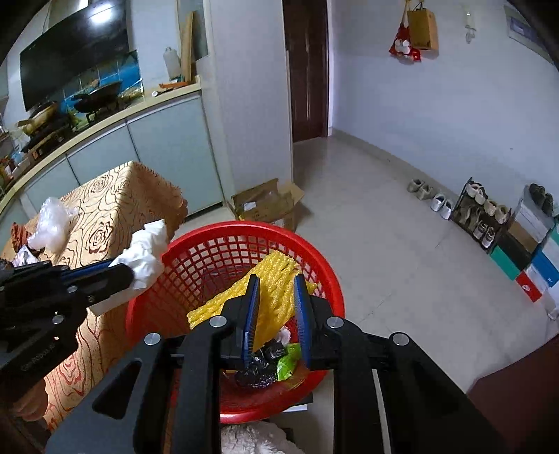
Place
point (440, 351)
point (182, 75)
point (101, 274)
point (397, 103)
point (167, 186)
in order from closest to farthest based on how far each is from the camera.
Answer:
point (101, 274), point (167, 186), point (440, 351), point (182, 75), point (397, 103)

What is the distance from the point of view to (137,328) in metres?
0.155

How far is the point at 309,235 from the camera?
44.69 inches

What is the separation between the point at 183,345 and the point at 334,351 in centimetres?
5.5

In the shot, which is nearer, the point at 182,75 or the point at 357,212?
the point at 182,75

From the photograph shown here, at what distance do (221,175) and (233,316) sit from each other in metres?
1.136

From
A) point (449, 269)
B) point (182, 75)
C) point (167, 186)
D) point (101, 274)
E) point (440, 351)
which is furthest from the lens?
point (449, 269)

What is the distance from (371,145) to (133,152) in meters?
1.884

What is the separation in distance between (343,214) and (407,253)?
1.450ft

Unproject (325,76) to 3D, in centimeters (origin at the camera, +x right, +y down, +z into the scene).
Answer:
(44.7, -147.5, 169.4)

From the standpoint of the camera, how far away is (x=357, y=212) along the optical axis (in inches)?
49.06

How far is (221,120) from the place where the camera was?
75.3 cm

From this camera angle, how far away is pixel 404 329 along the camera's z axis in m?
0.717

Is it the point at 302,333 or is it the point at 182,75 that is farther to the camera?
the point at 182,75

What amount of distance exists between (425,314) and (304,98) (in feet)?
6.438

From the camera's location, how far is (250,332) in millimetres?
76

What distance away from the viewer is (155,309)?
0.638 feet

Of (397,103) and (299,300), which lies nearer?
(299,300)

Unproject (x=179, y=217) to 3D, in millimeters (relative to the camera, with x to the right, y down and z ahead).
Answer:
(-311, -30, 617)

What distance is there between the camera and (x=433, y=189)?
4.232 feet

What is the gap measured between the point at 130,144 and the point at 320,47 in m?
1.820

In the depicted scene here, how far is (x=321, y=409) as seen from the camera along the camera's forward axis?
536 mm

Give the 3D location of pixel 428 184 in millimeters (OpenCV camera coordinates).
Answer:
(1175, -334, 1375)
